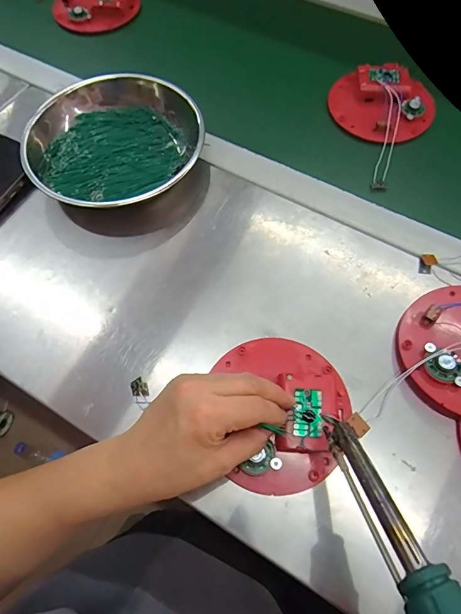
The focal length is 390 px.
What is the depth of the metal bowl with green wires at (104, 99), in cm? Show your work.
Endpoints: (21, 139), (205, 139)
Actual size ≈ 20.2 cm
Size in the image = 205 - 21 = 184 px
Depth = focal length * actual size / size in the image = 390 * 20.2 / 184 = 42.8 cm
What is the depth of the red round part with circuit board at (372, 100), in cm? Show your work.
Endpoints: (327, 104), (435, 105)
Actual size ≈ 13.0 cm
Size in the image = sqrt((435 - 327)^2 + (105 - 104)^2) = 108 px
Depth = focal length * actual size / size in the image = 390 * 13.0 / 108 = 46.9 cm
